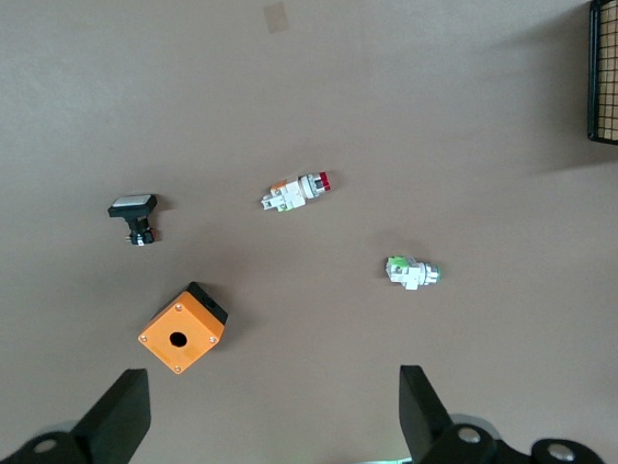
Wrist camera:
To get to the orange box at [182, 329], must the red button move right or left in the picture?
left
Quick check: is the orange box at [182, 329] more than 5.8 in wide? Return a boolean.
false
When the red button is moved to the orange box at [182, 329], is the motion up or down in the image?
down
